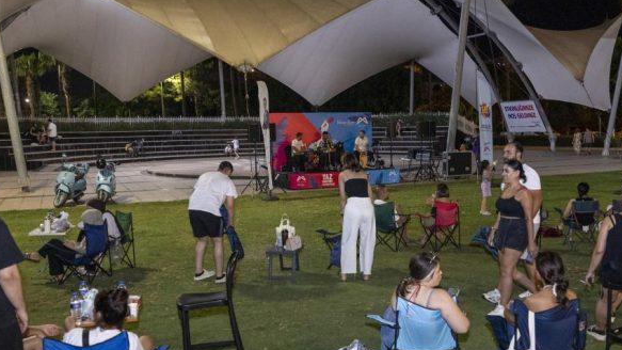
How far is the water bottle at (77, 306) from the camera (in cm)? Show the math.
Opposite edges: (77, 291), (74, 325)
True size ≈ 29.3 cm
Size in the image = sqrt((77 - 74)^2 + (325 - 291)^2) = 34 px
Focal length ≈ 590 px
Depth = focal length * true size / size in the image = 590 * 29.3 / 34 = 508.4 cm
